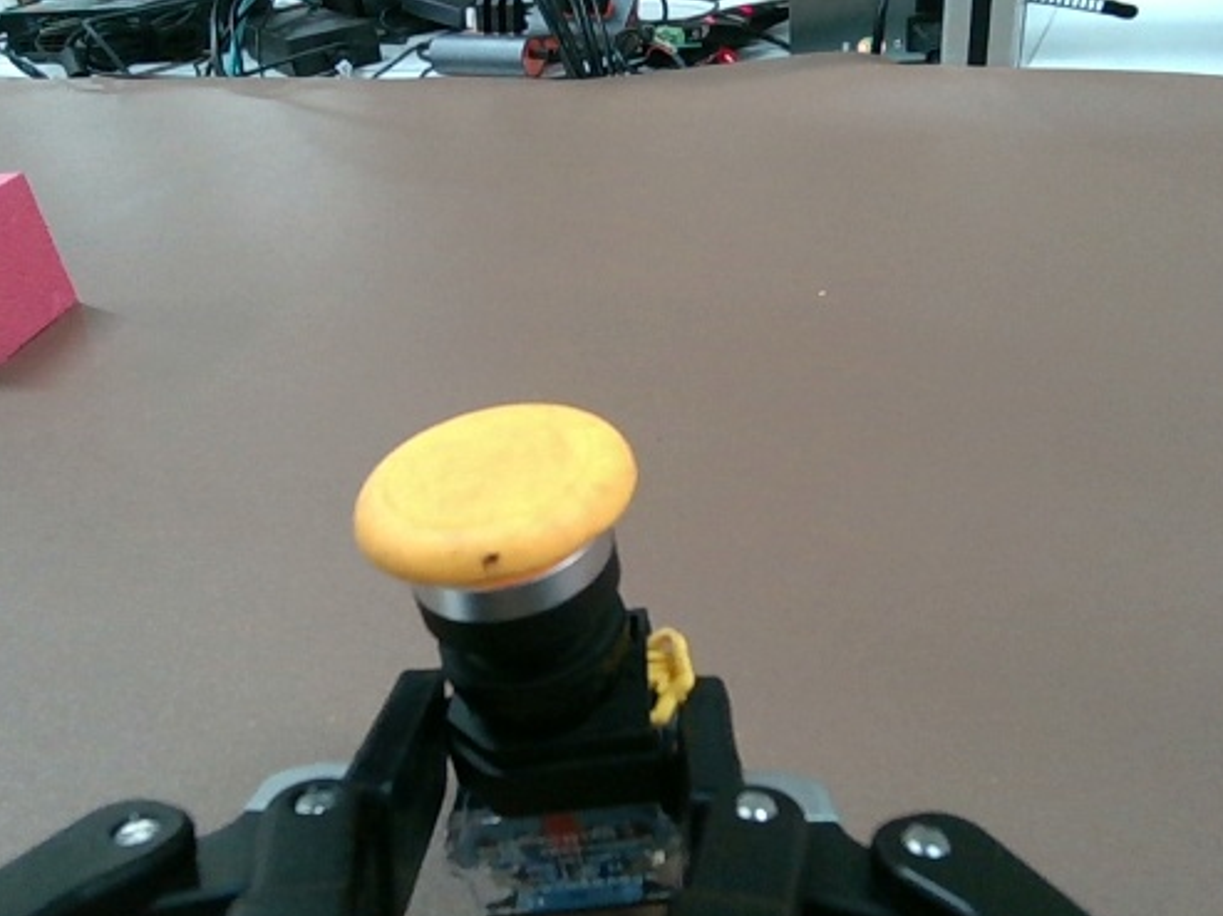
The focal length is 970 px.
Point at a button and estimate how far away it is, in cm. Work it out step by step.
Position in the image: (492, 500)
Edges: (356, 533), (635, 463)
Span in the image = √((635 − 356)² + (533 − 463)²) = 288 px
Actual span ≈ 3.8 cm
Depth = focal length × actual span ÷ span in the image = 970 × 3.8 ÷ 288 = 12.8 cm
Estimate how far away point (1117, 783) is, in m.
0.172
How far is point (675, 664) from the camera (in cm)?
15.1
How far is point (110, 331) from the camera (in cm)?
38.9
